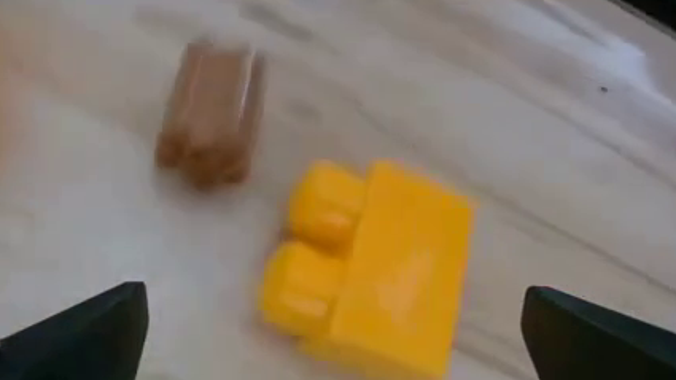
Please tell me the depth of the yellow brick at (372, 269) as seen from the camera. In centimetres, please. 15.8 cm
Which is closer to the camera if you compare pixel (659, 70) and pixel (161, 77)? Pixel (161, 77)
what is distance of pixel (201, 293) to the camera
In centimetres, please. 16.6 cm
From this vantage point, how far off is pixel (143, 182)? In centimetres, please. 17.4 cm
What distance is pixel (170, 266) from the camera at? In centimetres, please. 16.6 cm
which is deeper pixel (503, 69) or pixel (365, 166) Pixel (503, 69)
